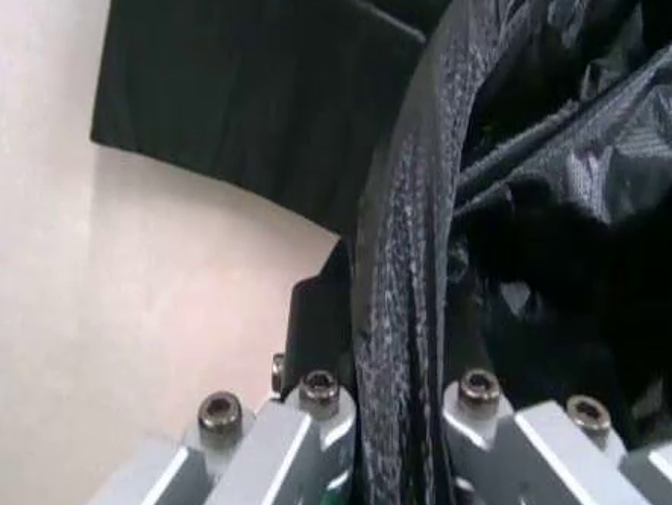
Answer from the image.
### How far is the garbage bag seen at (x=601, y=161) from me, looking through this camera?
Approx. 5.7 inches

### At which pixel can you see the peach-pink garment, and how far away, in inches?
Can't see any peach-pink garment

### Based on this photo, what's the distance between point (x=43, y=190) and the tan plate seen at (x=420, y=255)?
No tan plate in this image

